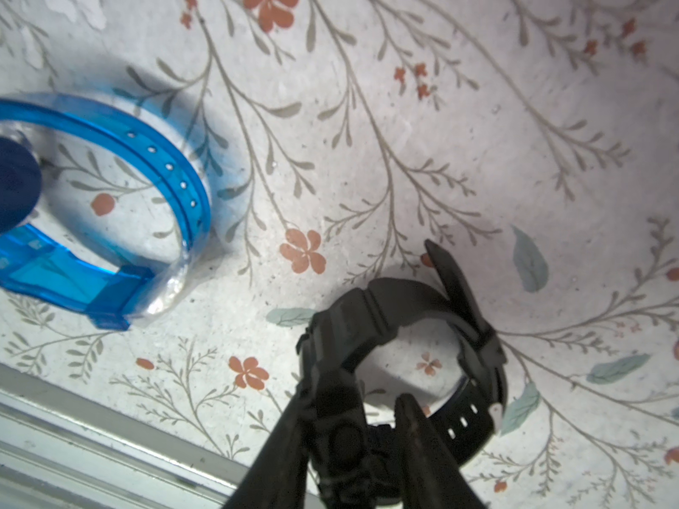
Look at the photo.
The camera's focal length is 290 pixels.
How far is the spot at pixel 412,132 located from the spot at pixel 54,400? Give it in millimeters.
210mm

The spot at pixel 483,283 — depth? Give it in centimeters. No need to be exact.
11cm

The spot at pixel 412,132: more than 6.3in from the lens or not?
Nope

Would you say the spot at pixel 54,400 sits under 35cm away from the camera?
Yep

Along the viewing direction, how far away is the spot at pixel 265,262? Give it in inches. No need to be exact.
4in

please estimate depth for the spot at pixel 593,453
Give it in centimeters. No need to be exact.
13cm

